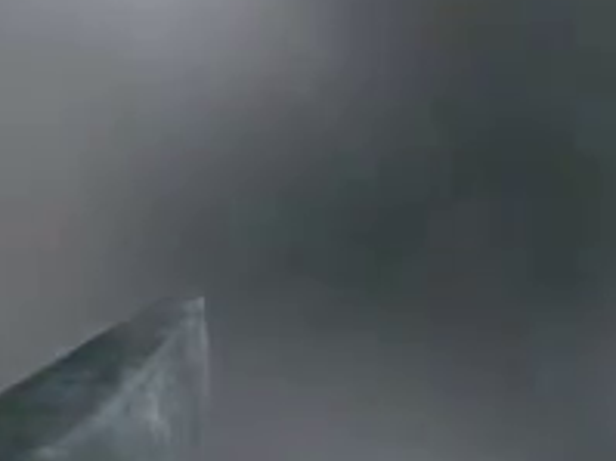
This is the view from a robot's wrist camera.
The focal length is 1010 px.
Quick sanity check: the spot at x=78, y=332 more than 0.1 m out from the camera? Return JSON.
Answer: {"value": true}
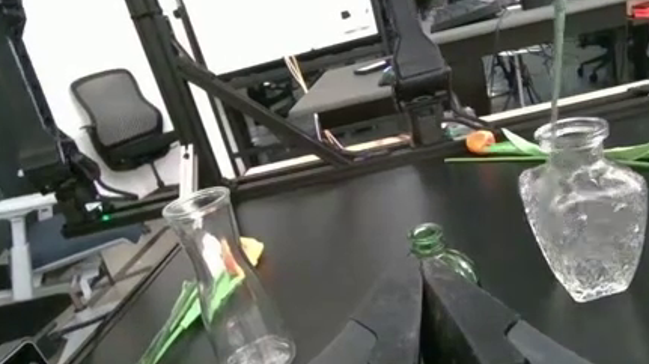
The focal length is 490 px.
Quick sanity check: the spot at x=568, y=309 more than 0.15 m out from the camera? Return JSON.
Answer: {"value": true}
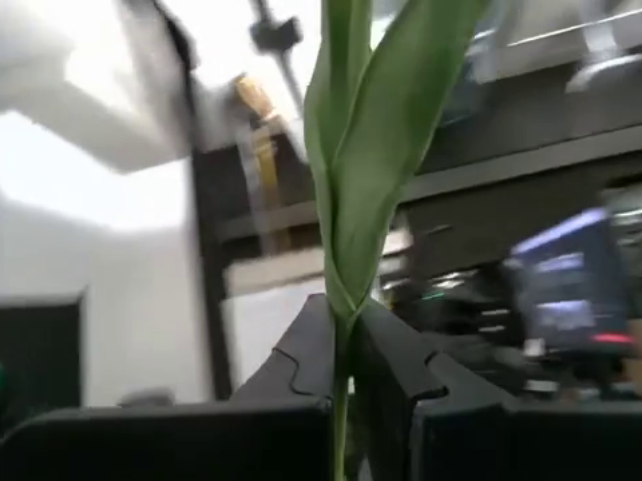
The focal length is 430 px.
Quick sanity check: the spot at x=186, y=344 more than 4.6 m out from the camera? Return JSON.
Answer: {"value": false}
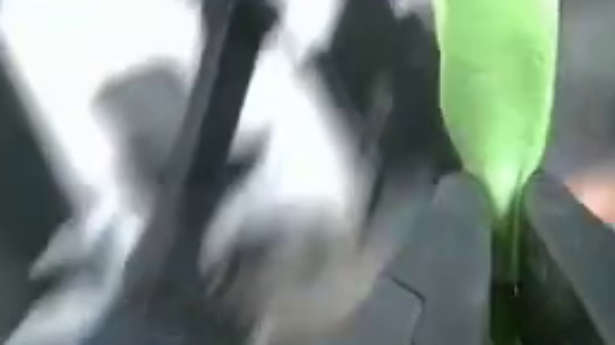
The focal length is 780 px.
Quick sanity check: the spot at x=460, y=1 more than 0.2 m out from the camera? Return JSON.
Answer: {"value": false}
